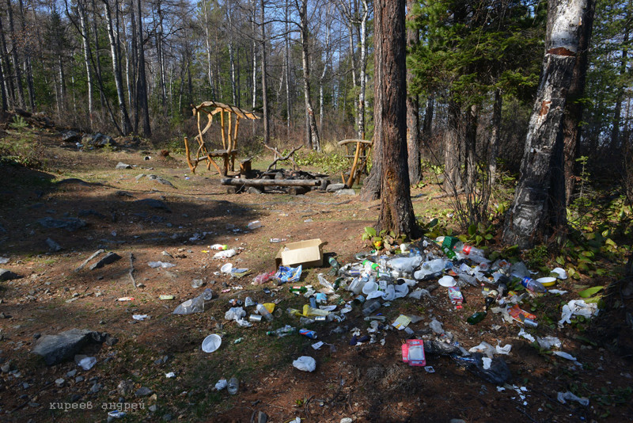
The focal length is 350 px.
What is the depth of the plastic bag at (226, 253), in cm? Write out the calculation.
Endpoints: (213, 256), (236, 251)
Real size ≈ 36.7 cm
Size in pixels = √((236 - 213)² + (256 - 251)²) = 24 px
Depth = focal length × real size / size in pixels = 350 × 36.7 / 24 = 535.2 cm
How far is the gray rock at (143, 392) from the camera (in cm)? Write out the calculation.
Endpoints: (134, 394), (152, 390)
Real size ≈ 13.6 cm
Size in pixels = √((152 - 134)² + (394 - 390)²) = 18 px
Depth = focal length × real size / size in pixels = 350 × 13.6 / 18 = 264.4 cm
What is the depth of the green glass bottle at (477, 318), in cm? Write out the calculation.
Endpoints: (468, 323), (485, 311)
Real size ≈ 19.0 cm
Size in pixels = √((485 - 468)² + (323 - 311)²) = 21 px
Depth = focal length × real size / size in pixels = 350 × 19.0 / 21 = 316.7 cm
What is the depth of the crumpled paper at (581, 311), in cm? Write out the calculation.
Endpoints: (558, 321), (598, 310)
Real size ≈ 37.0 cm
Size in pixels = √((598 - 558)² + (321 - 310)²) = 41 px
Depth = focal length × real size / size in pixels = 350 × 37.0 / 41 = 315.9 cm
